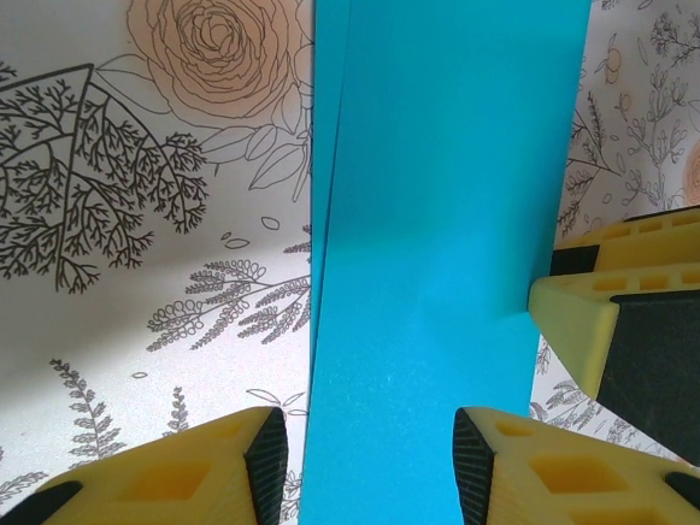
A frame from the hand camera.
Question: How far away does pixel x=13, y=454 sit from the point where this was shot, in centimeters?
Answer: 10.5 cm

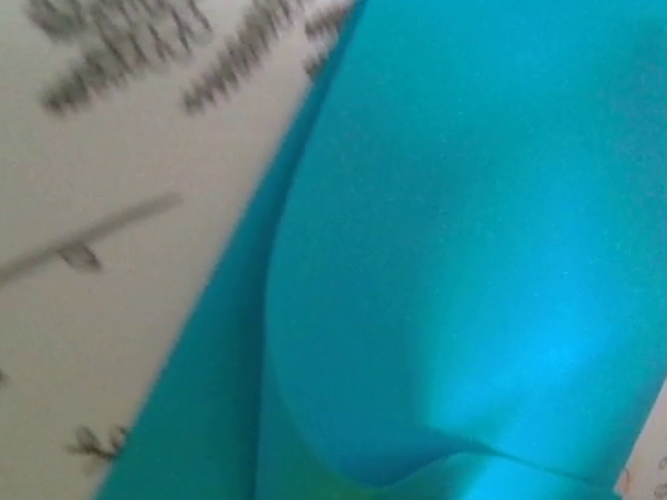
Question: How far away does pixel x=384, y=13 sit from the point where this was shot, in centimeters?
Answer: 7.0 cm

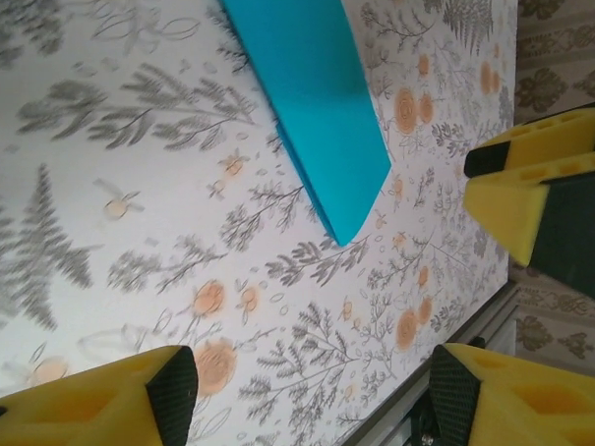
Question: How far away does pixel x=236, y=4 sit from the point where this was shot, in centimeters?
Answer: 19.3 cm

